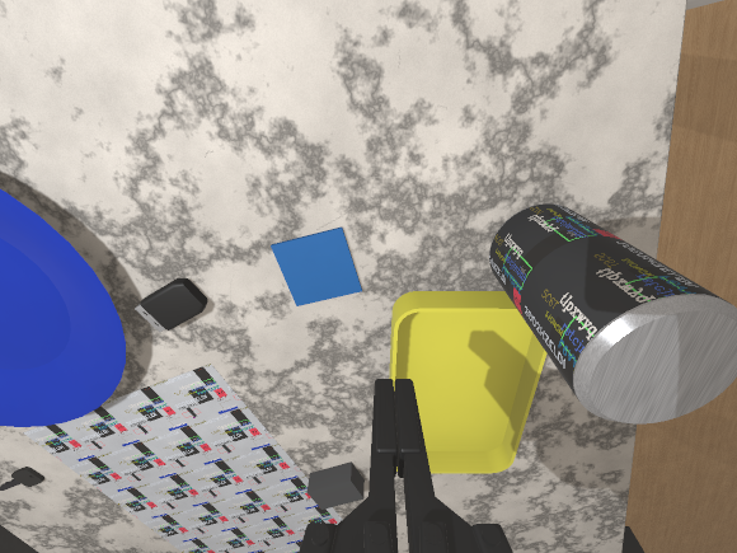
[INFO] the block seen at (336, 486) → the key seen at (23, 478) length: 318 mm.
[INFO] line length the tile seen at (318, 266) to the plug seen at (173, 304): 108 mm.
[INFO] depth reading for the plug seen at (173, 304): 252 mm.
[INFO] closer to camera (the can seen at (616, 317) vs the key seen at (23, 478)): The can.
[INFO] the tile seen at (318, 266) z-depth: 247 mm.
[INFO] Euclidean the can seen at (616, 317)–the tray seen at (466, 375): 180 mm.
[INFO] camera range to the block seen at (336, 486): 341 mm.
